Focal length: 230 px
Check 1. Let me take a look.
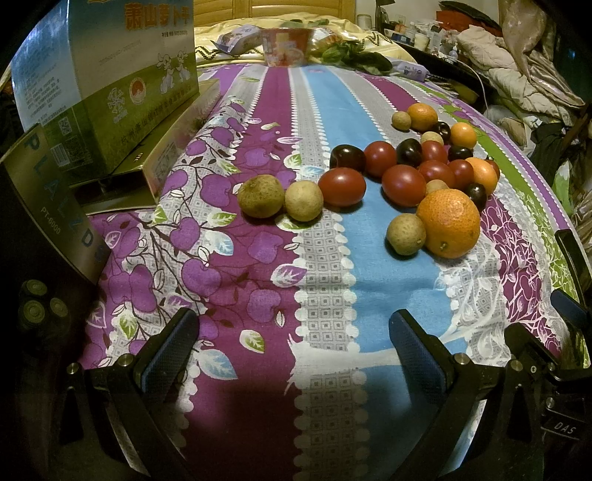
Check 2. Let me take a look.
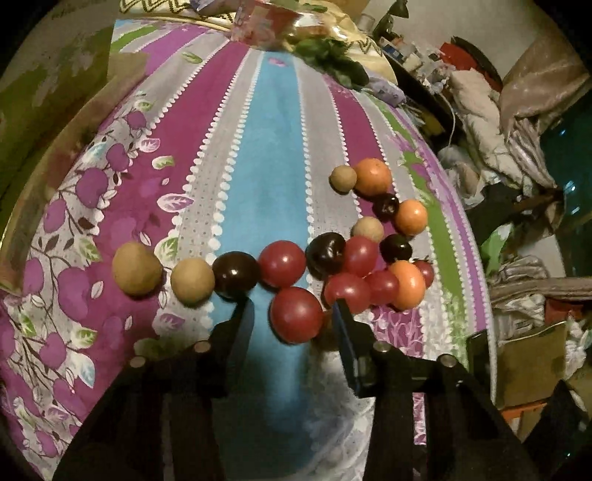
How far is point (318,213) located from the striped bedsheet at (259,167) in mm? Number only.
59

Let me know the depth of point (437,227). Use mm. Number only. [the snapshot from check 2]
259

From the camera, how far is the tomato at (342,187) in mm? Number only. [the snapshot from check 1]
127

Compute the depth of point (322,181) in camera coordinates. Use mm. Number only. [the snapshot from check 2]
196

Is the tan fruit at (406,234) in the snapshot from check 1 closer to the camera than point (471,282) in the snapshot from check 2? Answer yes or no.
Yes

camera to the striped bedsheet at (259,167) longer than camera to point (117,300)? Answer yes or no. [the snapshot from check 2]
Yes

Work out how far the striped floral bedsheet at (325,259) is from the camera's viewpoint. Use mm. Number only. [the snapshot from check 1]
117

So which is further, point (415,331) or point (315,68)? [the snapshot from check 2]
point (315,68)

